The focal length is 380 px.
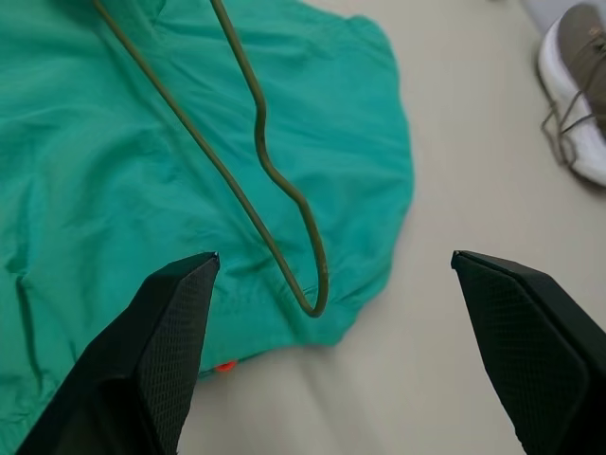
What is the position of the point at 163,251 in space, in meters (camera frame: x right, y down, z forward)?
(-0.072, 0.013, 0.201)

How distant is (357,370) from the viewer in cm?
24.2

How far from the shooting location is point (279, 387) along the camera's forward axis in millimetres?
218

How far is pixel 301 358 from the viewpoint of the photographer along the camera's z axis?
22.9 cm

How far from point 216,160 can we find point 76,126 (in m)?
0.08

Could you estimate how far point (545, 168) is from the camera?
0.45 m

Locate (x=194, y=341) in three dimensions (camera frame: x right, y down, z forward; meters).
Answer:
(-0.023, 0.025, 0.084)

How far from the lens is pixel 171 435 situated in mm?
67

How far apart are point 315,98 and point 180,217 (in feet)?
0.54

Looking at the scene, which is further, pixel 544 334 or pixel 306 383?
pixel 306 383

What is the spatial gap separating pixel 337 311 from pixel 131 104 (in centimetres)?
18.1

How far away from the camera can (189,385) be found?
0.261ft

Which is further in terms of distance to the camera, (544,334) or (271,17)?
(271,17)

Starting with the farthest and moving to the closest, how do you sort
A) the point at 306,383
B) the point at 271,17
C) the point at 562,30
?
the point at 562,30 > the point at 271,17 > the point at 306,383

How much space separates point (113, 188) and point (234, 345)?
0.11 metres

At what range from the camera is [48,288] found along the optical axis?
17.4 centimetres

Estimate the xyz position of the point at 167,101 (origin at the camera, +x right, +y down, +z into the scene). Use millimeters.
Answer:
(-86, -82, 243)

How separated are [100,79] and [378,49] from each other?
0.26 metres

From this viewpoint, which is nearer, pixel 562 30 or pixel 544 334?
pixel 544 334

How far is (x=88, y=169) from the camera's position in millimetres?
202

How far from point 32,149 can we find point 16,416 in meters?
0.13

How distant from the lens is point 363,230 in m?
0.27

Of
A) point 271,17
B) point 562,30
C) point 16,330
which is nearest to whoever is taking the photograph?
point 16,330
